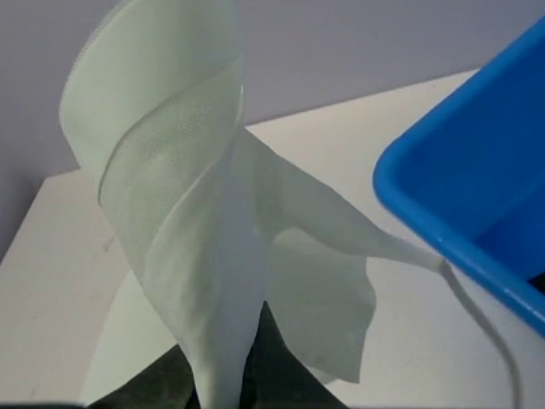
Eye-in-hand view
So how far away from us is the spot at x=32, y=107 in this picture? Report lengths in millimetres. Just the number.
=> 818
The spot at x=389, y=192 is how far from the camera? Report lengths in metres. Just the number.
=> 0.398
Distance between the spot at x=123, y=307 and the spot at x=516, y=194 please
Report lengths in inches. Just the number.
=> 17.8
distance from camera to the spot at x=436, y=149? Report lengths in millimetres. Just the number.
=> 423
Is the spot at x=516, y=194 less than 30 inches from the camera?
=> yes
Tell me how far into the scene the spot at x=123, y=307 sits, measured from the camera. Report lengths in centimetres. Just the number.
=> 64.8
